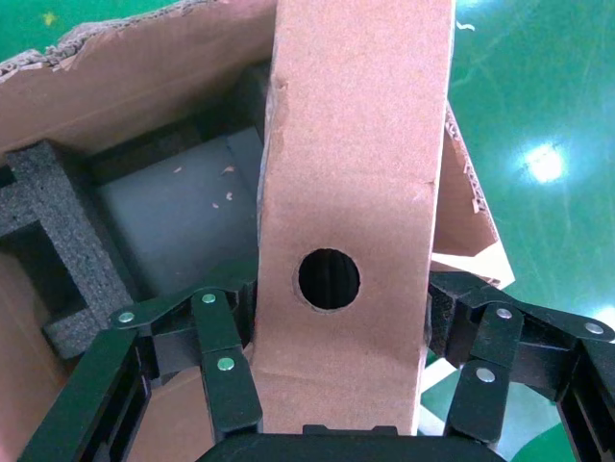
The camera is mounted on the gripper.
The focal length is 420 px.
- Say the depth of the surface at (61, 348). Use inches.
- 16.3 in.
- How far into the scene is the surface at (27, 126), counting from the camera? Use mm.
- 344 mm.
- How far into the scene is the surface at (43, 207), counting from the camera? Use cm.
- 39.5 cm.
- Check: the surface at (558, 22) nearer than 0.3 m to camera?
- No.
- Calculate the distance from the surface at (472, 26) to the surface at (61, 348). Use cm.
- 66.5 cm.
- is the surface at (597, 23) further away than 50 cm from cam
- Yes.
